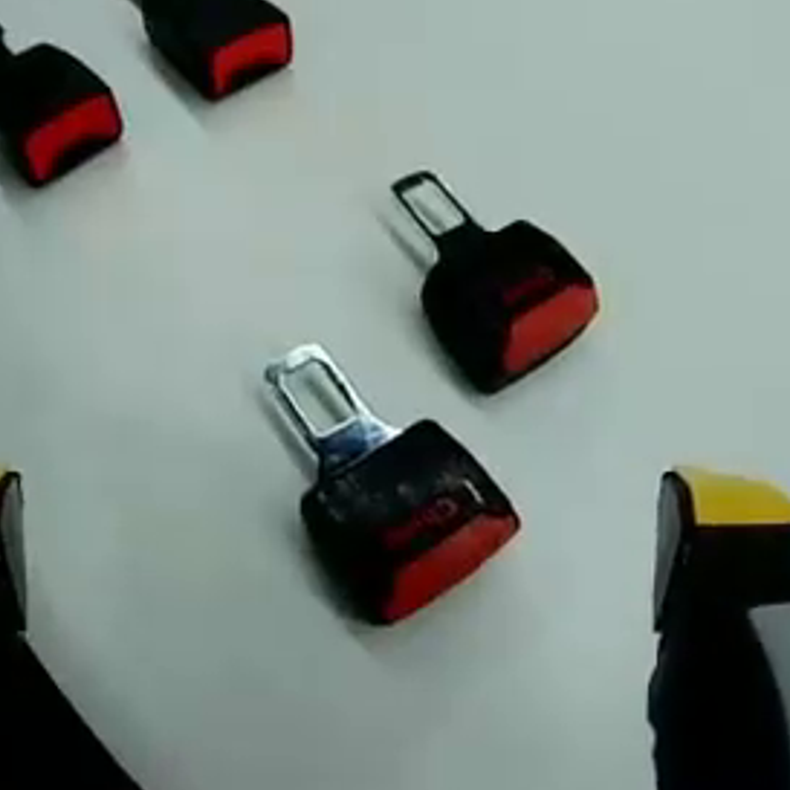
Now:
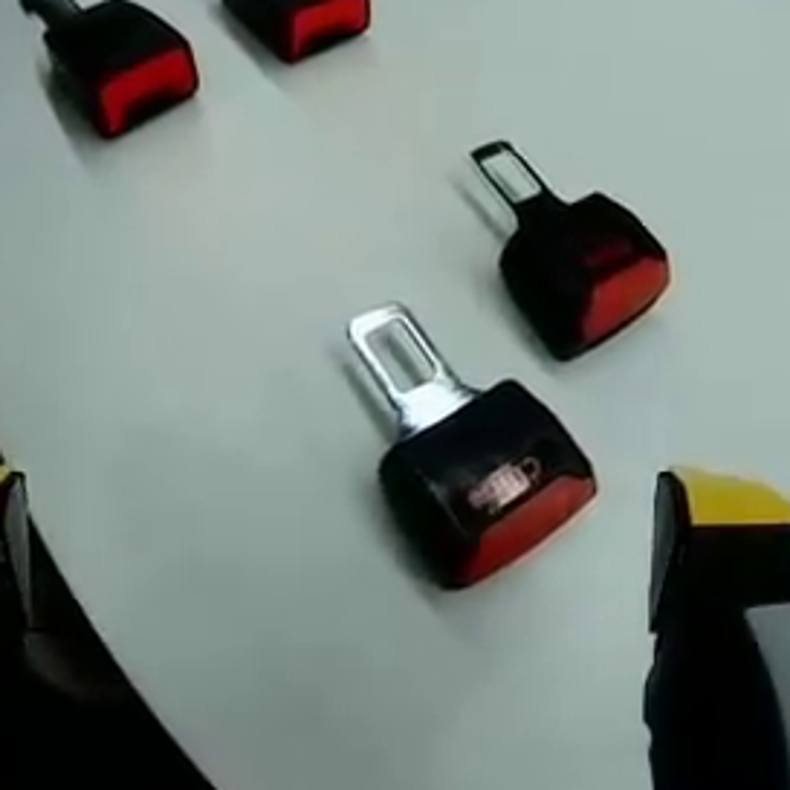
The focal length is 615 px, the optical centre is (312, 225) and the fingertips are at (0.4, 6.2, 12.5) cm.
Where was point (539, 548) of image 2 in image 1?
[462, 585]
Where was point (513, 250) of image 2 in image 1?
[434, 283]
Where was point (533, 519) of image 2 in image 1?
[454, 557]
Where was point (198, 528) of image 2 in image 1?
[130, 565]
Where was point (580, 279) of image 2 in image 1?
[498, 315]
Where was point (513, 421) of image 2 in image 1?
[430, 461]
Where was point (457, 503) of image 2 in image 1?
[377, 542]
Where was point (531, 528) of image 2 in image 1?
[451, 566]
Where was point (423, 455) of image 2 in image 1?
[343, 496]
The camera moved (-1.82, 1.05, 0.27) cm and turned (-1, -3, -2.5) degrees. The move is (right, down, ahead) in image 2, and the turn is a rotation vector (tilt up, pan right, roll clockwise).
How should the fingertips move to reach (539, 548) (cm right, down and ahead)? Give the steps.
In image 1: (462, 585)
Lens distortion: too large to triangulate
Depth by eye ≈ 16.3 cm
Right of the camera ≈ 7.1 cm
Down from the camera ≈ 10.1 cm
Offset = (right, down, depth) - fingertips = (7.1, 10.1, 16.3) - (0.4, 6.2, 12.5) = (6.7, 3.9, 3.8) cm
If I closed now, would that point be between the fingertips? no
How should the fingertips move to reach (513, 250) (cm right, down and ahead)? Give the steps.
In image 1: (434, 283)
Lens distortion: too large to triangulate
Depth by eye ≈ 20.9 cm
Right of the camera ≈ 7.1 cm
Down from the camera ≈ 0.9 cm
Offset = (right, down, depth) - fingertips = (7.1, 0.9, 20.9) - (0.4, 6.2, 12.5) = (6.7, -5.3, 8.4) cm
If I closed now, would that point be between the fingertips? no
